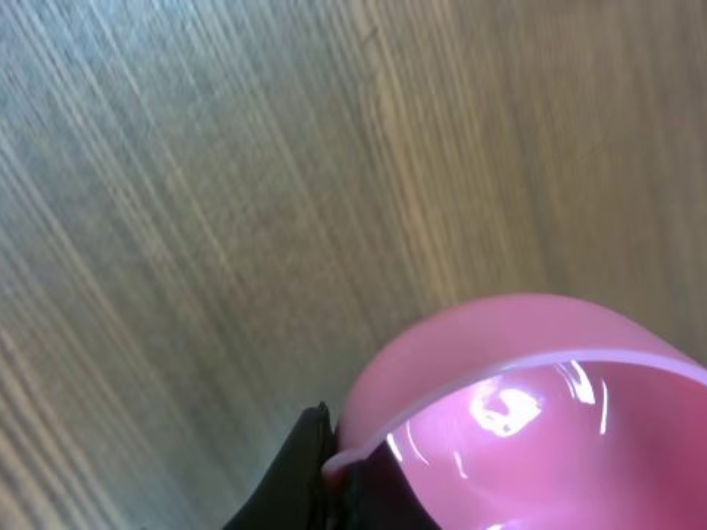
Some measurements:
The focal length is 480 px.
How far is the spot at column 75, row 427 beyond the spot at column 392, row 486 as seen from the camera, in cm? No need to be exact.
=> 8 cm.
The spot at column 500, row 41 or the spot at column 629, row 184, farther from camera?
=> The spot at column 629, row 184.
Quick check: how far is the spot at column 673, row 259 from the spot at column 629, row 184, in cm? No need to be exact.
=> 4 cm.
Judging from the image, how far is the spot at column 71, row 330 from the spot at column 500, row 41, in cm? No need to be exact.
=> 16 cm.
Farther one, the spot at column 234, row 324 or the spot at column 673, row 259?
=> The spot at column 673, row 259.
